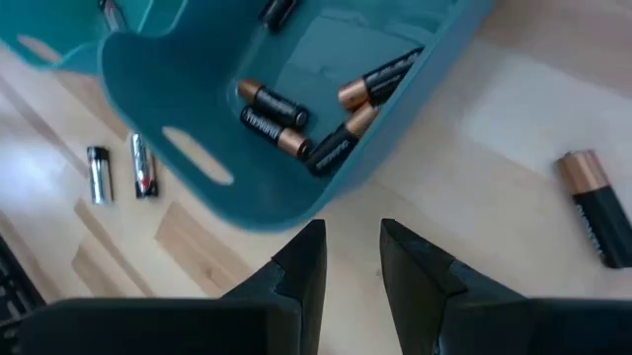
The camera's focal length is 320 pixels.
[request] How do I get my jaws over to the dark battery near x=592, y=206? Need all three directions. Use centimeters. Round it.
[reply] 10 centimetres right, 0 centimetres up, 2 centimetres forward.
